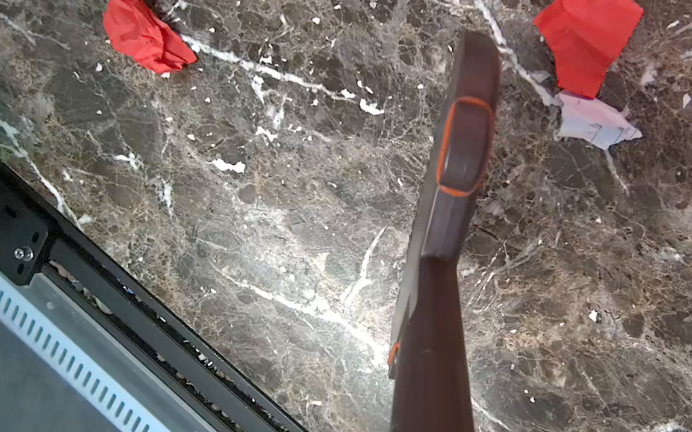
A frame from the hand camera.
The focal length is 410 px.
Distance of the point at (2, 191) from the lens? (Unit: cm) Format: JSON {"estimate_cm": 46.9}
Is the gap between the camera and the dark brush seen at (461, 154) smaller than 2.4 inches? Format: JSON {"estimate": false}
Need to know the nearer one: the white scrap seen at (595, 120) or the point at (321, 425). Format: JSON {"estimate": "white scrap seen at (595, 120)"}
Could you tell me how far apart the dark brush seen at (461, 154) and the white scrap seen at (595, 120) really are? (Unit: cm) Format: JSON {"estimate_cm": 18.5}
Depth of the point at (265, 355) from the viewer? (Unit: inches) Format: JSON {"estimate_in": 14.8}
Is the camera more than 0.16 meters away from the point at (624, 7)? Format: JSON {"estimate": true}
